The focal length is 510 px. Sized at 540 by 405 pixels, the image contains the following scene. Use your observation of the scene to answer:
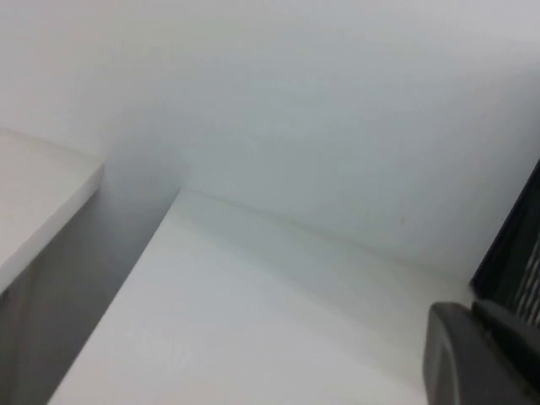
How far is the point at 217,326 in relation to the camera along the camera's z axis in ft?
1.350

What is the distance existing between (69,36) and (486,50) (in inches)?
16.86

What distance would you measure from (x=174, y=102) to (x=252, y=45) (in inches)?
4.21

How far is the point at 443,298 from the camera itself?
0.568 metres

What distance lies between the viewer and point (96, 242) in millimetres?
649

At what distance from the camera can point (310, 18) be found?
515 millimetres

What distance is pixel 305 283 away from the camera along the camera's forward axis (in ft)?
1.665

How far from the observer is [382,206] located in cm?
60.4

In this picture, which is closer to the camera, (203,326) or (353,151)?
(203,326)

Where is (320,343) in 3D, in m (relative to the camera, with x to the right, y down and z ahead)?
(0.045, 0.114, 0.432)

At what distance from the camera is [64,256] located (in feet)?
2.170

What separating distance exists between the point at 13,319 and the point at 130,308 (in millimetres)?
348

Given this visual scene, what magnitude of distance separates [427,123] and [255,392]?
0.347m

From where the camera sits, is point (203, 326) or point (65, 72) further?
point (65, 72)

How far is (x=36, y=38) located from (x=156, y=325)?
0.345 metres

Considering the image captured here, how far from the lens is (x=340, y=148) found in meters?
0.575

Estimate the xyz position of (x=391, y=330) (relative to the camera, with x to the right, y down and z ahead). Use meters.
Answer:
(0.117, 0.114, 0.482)

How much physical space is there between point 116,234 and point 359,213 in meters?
0.301

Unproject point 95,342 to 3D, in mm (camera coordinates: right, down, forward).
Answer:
(-119, 93, 358)

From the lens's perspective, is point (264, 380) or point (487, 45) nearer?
point (264, 380)

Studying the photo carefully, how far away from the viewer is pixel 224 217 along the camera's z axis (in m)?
0.579
